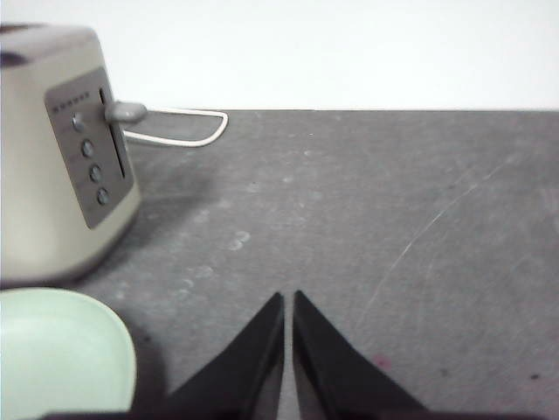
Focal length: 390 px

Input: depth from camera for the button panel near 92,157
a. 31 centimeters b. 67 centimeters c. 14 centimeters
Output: a.
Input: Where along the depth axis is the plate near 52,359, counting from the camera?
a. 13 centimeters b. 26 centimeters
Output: b.
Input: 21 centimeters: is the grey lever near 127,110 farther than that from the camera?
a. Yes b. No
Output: a.
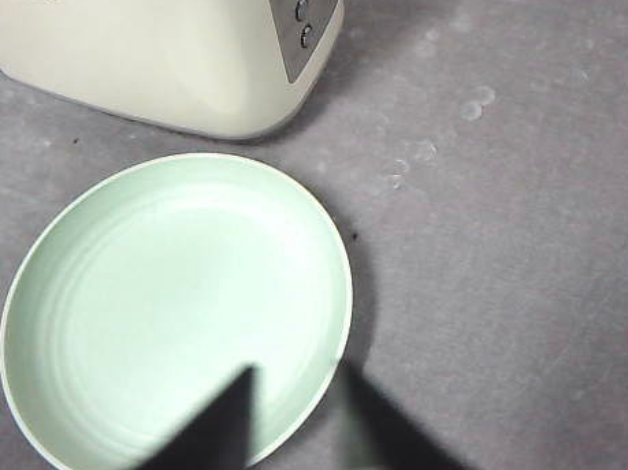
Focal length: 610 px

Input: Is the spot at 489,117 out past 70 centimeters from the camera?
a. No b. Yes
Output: a.
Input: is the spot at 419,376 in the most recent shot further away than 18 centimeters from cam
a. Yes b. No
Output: a.
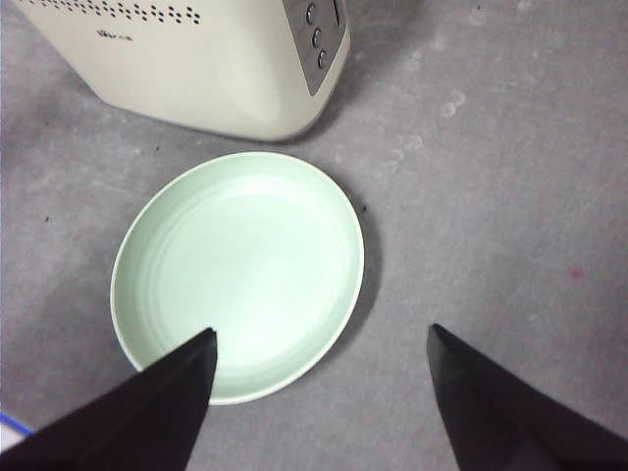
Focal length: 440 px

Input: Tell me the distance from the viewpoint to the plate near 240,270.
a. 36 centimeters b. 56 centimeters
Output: a.
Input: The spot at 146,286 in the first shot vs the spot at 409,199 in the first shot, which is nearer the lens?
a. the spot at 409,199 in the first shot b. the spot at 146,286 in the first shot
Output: b.
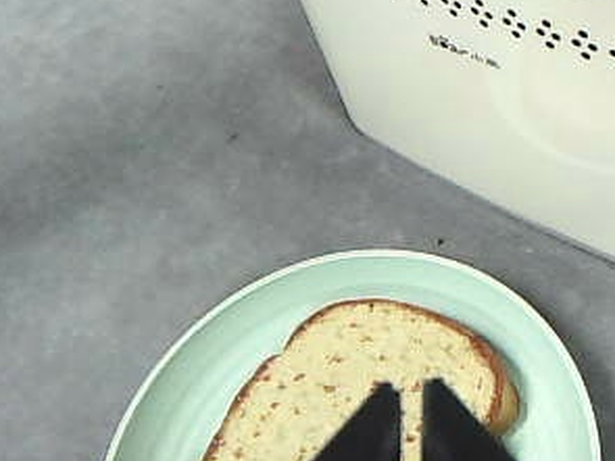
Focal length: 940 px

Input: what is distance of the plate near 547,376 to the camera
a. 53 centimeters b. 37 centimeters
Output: b.
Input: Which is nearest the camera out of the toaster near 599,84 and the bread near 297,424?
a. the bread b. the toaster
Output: b.
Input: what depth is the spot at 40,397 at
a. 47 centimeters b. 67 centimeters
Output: a.
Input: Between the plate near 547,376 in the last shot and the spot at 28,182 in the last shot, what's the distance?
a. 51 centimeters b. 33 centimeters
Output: b.
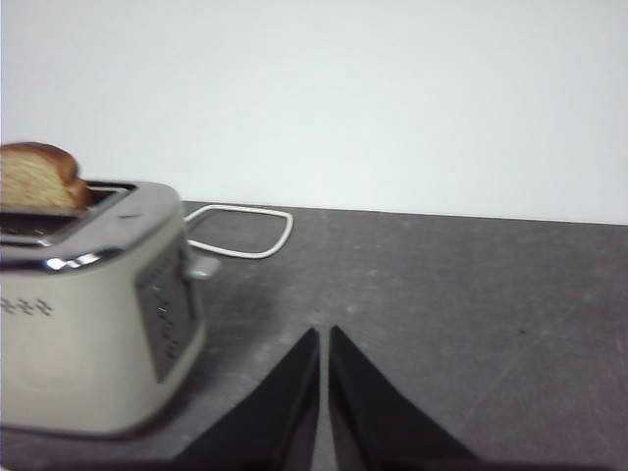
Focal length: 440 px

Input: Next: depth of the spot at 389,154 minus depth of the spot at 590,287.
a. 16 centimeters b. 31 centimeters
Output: a.
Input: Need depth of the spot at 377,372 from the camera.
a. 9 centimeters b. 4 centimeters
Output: a.
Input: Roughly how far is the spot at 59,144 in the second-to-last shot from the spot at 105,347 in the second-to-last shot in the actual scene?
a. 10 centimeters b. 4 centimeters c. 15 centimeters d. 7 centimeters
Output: c.
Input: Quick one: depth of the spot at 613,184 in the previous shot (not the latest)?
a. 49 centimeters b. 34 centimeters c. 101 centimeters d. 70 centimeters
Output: b.
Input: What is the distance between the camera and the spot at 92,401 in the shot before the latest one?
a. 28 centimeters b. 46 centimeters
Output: b.
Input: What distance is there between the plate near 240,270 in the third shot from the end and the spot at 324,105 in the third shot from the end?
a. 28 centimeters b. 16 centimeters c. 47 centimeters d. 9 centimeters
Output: b.
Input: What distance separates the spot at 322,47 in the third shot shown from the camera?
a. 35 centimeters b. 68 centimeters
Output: a.
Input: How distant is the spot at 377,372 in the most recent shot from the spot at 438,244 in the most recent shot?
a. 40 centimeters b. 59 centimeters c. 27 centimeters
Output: b.
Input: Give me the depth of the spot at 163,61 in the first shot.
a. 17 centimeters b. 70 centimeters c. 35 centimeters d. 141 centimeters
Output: b.
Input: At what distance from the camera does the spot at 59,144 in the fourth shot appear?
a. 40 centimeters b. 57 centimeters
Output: b.
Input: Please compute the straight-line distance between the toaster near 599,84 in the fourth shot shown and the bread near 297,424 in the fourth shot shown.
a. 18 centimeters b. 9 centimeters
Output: a.
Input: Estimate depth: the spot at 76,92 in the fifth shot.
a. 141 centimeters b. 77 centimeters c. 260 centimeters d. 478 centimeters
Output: b.
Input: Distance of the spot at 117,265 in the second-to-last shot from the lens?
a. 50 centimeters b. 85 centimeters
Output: a.
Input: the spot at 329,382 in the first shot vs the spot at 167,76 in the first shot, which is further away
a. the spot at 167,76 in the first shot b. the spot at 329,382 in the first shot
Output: a.
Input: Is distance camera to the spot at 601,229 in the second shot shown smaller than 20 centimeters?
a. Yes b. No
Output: b.
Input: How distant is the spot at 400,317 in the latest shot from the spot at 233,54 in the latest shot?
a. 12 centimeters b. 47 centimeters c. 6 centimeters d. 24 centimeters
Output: b.
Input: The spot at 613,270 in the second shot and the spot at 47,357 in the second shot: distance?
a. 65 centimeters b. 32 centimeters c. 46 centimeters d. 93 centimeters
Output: b.
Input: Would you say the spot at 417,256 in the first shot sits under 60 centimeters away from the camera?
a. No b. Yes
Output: b.
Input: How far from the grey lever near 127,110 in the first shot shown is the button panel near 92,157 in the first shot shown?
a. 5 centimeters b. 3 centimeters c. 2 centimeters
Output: a.
